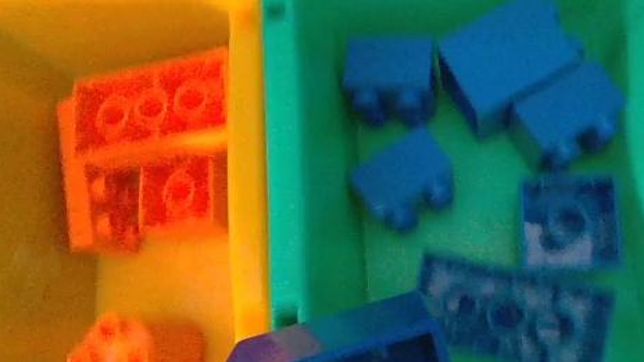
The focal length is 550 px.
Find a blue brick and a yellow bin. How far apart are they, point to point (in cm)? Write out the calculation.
Blue brick: at (535, 322), depth ~ 17.9 cm
Yellow bin: at (7, 298), depth ~ 19.1 cm
Gap across the image ~ 18.3 cm
Depth gap = 19.1 - 17.9 = 1.2 cm
Distance = sqrt(gap across the image**2 + depth gap**2) = sqrt(18.3**2 + 1.2**2) = 18.3 cm
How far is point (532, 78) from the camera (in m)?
0.18
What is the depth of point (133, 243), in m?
0.23
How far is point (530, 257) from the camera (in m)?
0.18
